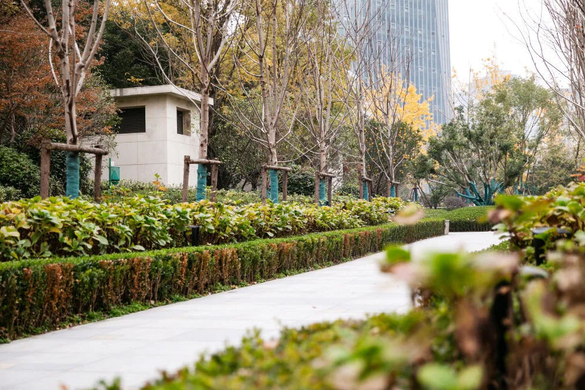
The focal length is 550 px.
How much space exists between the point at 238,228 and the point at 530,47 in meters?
5.65

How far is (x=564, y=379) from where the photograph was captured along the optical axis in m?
1.85

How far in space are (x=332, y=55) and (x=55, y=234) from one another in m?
11.1

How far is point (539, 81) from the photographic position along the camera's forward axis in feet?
105

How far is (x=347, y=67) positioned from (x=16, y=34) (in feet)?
33.1

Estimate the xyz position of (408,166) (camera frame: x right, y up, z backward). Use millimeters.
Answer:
(6363, 1548, -30394)

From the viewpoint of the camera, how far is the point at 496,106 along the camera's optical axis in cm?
2966

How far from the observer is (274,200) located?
480 inches

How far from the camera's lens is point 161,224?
7249 mm

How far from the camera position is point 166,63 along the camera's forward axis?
83.6 feet

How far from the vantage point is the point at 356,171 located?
1120 inches

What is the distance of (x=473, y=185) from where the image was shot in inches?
1149

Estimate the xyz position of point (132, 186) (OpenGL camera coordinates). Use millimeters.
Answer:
(-5285, 272, -18157)

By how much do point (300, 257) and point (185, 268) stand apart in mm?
3319

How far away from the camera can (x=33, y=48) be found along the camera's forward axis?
17.4 metres

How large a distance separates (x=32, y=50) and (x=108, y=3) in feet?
35.9

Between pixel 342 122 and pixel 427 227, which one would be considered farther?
pixel 427 227

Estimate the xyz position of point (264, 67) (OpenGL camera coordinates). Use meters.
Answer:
(-0.63, 2.88, -12.45)

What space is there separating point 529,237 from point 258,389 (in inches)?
117

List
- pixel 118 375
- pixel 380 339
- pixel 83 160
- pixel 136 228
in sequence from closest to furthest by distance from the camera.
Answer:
pixel 380 339, pixel 118 375, pixel 136 228, pixel 83 160

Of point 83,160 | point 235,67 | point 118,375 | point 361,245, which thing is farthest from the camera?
point 235,67

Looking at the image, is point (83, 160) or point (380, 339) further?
point (83, 160)

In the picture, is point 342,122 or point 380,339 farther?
point 342,122
